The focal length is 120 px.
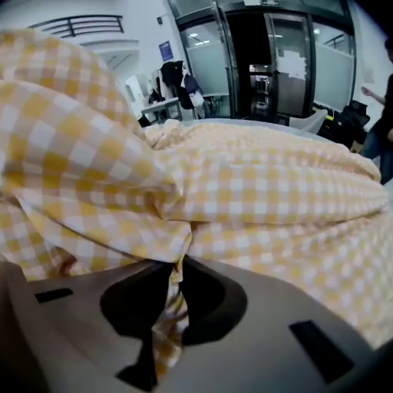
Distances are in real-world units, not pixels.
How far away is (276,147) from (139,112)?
11.293 feet

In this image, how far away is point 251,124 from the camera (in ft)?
1.00

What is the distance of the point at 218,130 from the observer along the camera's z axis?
0.28 meters

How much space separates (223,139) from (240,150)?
0.197 feet

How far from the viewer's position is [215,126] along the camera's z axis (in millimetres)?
298

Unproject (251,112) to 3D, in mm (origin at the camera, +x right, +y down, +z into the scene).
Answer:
(1288, -1852, 2199)

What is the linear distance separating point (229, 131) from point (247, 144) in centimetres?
8.2

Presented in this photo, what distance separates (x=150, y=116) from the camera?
2.17 metres

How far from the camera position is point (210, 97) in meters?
2.37

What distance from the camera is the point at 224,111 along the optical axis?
251.1cm

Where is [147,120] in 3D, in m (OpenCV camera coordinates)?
(-0.850, -1.382, 1.757)

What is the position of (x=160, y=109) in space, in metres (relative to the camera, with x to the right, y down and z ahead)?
(-0.571, -1.496, 1.643)

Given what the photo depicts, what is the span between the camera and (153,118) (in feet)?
7.27

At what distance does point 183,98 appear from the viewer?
1.96 metres

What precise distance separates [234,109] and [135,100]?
2432mm

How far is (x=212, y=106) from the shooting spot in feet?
8.40
